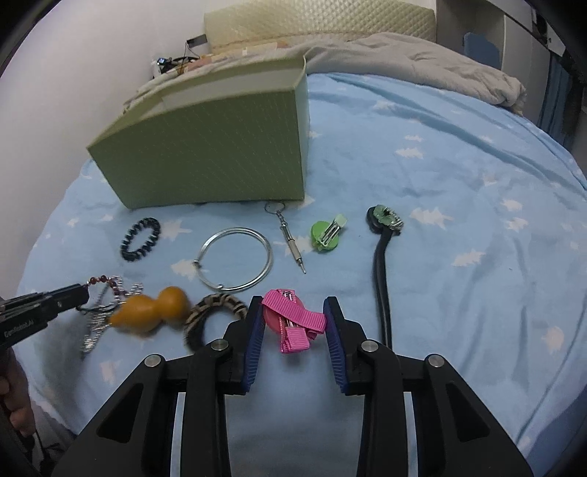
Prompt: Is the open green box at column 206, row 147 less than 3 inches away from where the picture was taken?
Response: No.

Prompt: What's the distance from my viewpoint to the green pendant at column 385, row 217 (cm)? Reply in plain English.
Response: The distance between the lens and the green pendant at column 385, row 217 is 17.8 centimeters.

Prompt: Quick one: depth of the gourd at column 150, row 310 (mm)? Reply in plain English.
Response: Seen from the camera, the gourd at column 150, row 310 lies at a depth of 133 millimeters.

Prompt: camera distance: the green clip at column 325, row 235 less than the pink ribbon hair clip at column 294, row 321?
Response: No.

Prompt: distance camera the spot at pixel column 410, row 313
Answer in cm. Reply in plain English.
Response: The spot at pixel column 410, row 313 sits 13.3 centimeters from the camera.

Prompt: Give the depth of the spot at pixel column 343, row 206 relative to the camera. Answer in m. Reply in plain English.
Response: The spot at pixel column 343, row 206 sits 0.201 meters from the camera.

